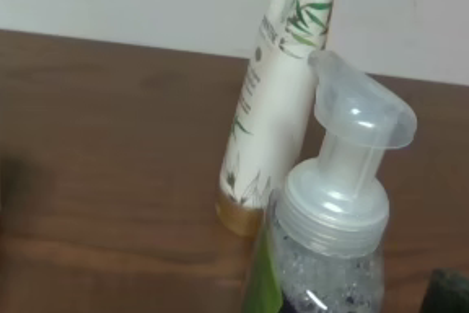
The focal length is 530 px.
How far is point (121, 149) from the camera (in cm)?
43.1
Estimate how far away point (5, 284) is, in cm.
30.3
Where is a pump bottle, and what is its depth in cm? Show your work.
Position in the image: (313, 295)
Endpoints: (264, 224), (379, 252)
Span in pixels = sqrt((379 - 264)^2 + (252 - 224)^2) = 118 px
Actual span ≈ 4.5 cm
Depth = focal length * actual span / span in pixels = 530 * 4.5 / 118 = 20.2 cm
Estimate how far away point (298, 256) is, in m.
0.20
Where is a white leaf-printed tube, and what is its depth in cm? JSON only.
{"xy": [269, 124], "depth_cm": 31.4}
